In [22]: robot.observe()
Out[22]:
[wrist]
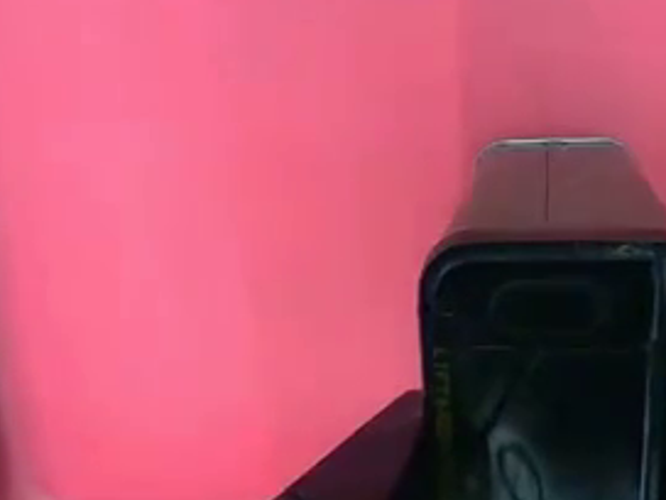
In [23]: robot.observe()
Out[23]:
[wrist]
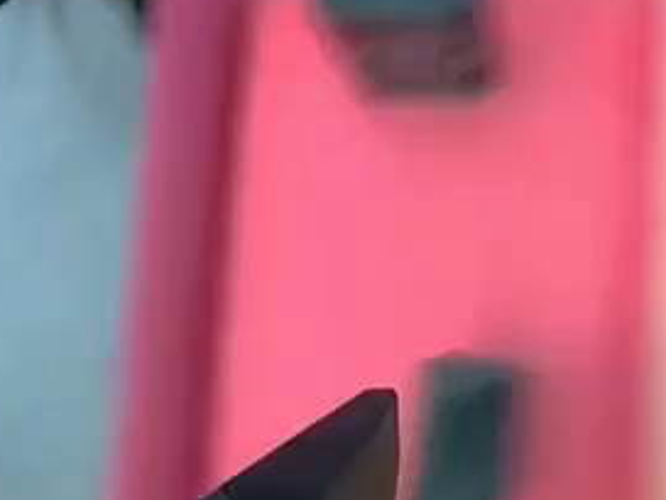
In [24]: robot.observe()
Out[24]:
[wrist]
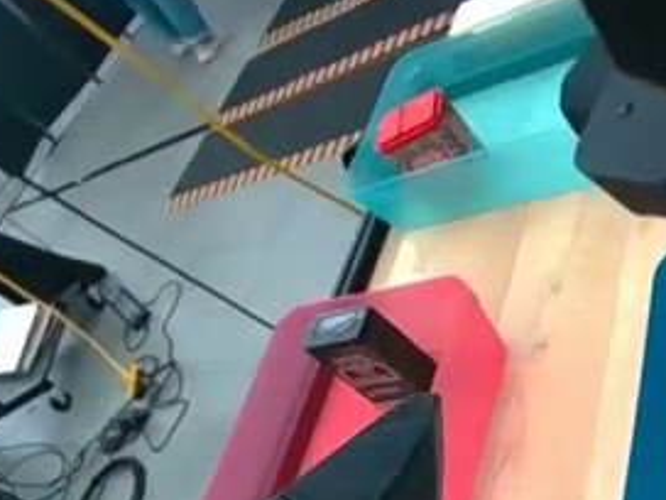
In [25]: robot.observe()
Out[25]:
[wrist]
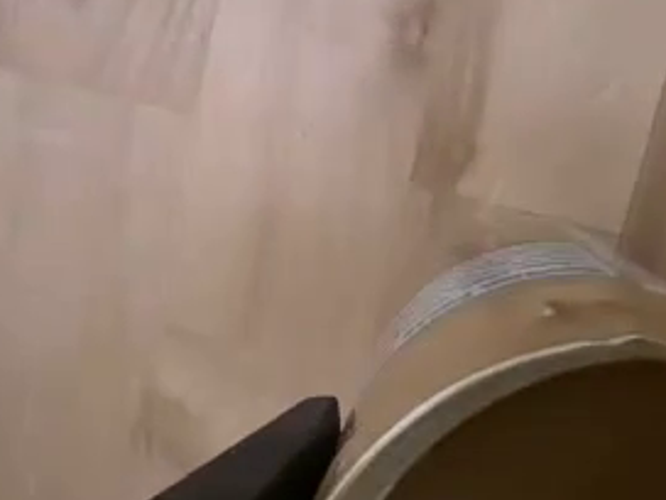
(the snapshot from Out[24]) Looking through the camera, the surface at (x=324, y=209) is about 278.1 centimeters away.
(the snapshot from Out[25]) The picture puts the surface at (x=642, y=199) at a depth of 16.2 centimeters.
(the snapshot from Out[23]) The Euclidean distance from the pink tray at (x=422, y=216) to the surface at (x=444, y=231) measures 1.1 centimeters.
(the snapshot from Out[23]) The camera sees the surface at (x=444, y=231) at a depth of 32.5 centimeters.
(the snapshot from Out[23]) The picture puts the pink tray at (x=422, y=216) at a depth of 32.8 centimeters.
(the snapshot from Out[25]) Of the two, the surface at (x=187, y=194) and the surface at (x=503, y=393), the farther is the surface at (x=187, y=194).
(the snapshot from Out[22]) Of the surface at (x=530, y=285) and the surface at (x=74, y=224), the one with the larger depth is the surface at (x=74, y=224).
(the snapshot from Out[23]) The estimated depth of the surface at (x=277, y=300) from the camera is 33.8 centimeters.
